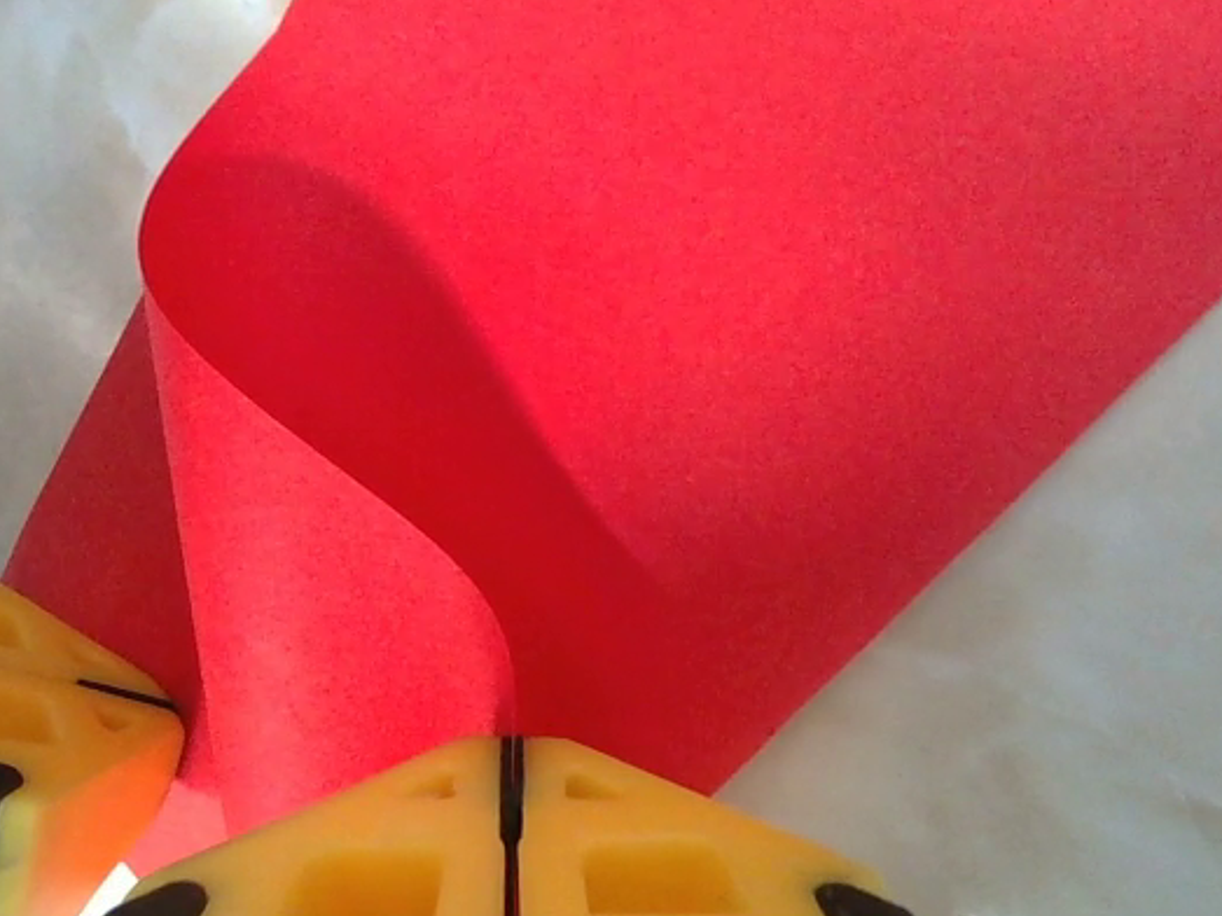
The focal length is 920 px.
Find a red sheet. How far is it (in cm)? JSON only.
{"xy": [653, 251], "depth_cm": 9.3}
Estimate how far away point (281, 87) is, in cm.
10.8
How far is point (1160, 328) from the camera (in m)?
0.077
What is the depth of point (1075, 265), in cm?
7.9
